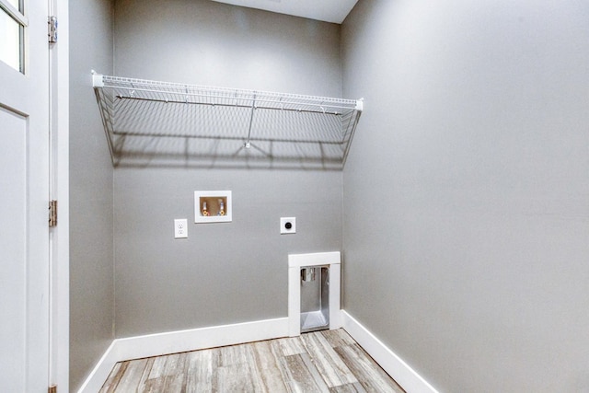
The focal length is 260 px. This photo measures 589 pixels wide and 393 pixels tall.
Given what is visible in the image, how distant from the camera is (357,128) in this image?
2.00 meters

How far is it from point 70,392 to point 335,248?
5.89ft

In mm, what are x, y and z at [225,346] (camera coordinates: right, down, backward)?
(-521, 1124, -1942)

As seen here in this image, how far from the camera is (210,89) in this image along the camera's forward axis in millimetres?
1779

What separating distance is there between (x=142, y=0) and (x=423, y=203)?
2271 mm

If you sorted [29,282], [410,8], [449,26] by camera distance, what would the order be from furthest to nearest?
[410,8] > [449,26] > [29,282]

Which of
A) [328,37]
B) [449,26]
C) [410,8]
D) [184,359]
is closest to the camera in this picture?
[449,26]

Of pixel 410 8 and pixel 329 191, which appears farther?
pixel 329 191

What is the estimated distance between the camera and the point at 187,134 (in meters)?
1.88

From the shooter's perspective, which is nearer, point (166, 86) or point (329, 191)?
point (166, 86)

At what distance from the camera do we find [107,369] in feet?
5.27

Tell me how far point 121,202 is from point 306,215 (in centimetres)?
134

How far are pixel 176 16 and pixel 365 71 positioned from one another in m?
1.41

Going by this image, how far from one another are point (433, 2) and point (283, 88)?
1105mm

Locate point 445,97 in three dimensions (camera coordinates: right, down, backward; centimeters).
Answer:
(73, -48, -125)

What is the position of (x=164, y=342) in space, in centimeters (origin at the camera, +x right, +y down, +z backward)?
(-92, 104, -184)

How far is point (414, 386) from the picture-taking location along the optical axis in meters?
1.44

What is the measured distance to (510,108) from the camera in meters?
0.98

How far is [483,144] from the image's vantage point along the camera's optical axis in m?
1.08

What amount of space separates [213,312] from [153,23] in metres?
2.11

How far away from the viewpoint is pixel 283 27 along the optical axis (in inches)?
81.8

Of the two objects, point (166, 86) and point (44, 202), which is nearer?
point (44, 202)

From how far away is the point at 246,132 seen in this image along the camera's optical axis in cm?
199
